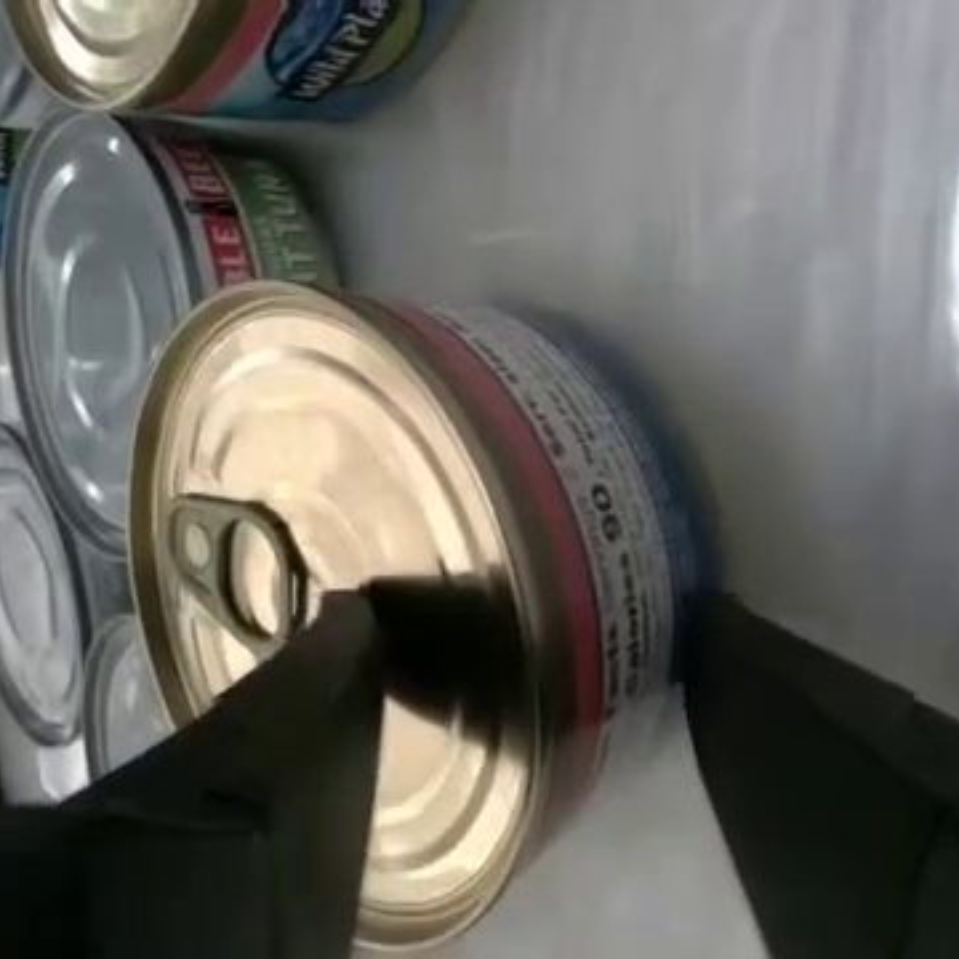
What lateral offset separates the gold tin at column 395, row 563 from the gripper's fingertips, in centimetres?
Left 1.6 cm.
